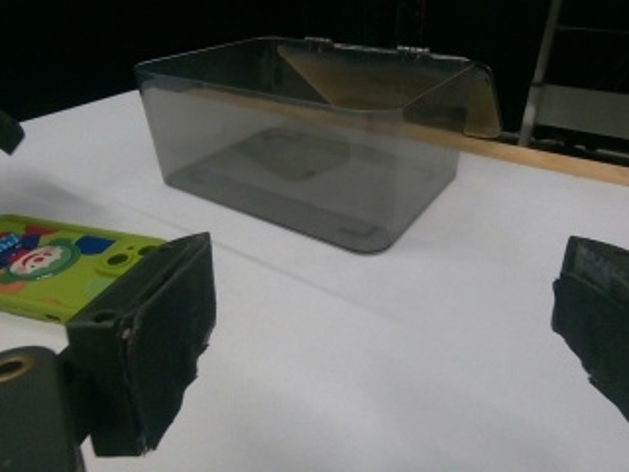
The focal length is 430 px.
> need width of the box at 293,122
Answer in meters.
Close to 0.247 meters.
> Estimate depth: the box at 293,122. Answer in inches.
Close to 10.3 inches.
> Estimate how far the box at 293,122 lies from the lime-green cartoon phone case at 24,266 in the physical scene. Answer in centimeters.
Roughly 18.7 centimeters in a straight line.
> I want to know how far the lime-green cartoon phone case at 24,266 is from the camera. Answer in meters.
0.260 meters from the camera.
